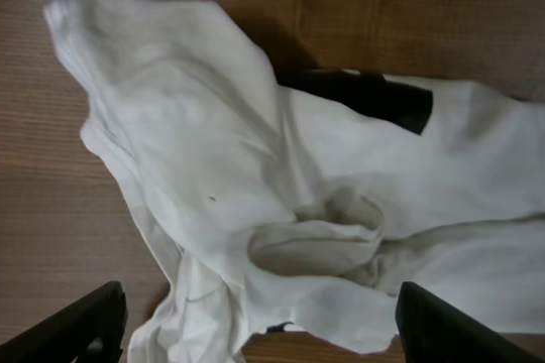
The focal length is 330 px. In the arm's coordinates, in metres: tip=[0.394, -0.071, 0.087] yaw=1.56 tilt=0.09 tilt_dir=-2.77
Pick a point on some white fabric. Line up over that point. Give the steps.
White fabric: at (289, 195)
Going straight down, the gripper lands at: (264, 240)
Error right in the image ~ 0.009 m
Error up in the image ~ 0.018 m
Image right, in the arm's axes = (cos(yaw), sin(yaw)) = (cos(1.56), sin(1.56)) = (0.011, 1.000)
Image up, in the arm's axes = (-sin(yaw), cos(yaw)) = (-1.000, 0.011)
Move = error right * image right + error up * image up = 0.009 * (0.011, 1.000) + 0.018 * (-1.000, 0.011) = (-0.018, 0.009) m
Goal = tip + move = (0.394, -0.071) + (-0.018, 0.009) = (0.376, -0.062) m
Length of the move = sqrt((-0.018)**2 + 0.009**2) = 0.02012 m
Lined up to begin with (within 0.02 m)? 0.02012 >= 0.02, so no
